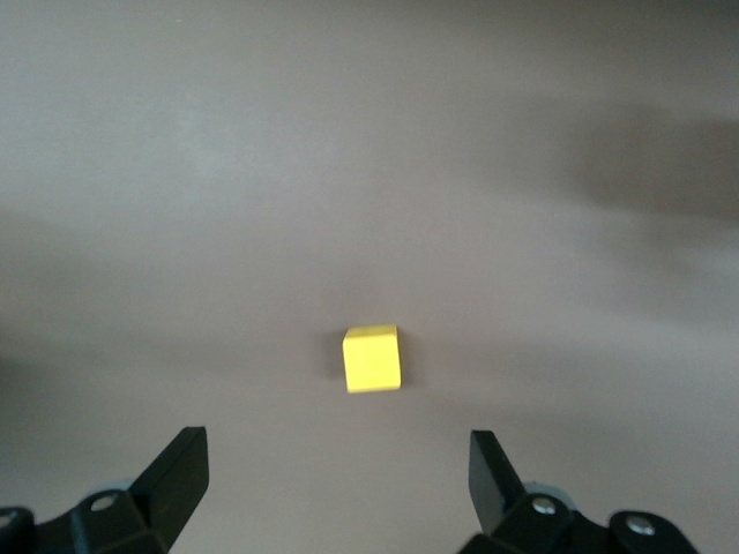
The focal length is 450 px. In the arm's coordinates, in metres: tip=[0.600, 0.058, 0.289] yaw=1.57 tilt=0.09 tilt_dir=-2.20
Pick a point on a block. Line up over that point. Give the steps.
Block: at (371, 346)
Spot straight below the gripper: (379, 318)
Offset right in the image ≈ -0.006 m
Offset up in the image ≈ -0.018 m
Image right, in the arm's axes = (cos(yaw), sin(yaw)) = (cos(1.57), sin(1.57)) = (0.001, 1.000)
Image up, in the arm's axes = (-sin(yaw), cos(yaw)) = (-1.000, 0.001)
Move = offset right × image right + offset up × image up = -0.006 × (0.001, 1.000) + (-0.018) × (-1.000, 0.001) = (0.018, -0.006) m
Target = tip + move = (0.600, 0.058) + (0.018, -0.006) = (0.618, 0.052) m
Length of the move = √(0.018² + (-0.006)²) = 0.019 m
Already lined up (within 0.02 m)? 0.019 < 0.02, so yes
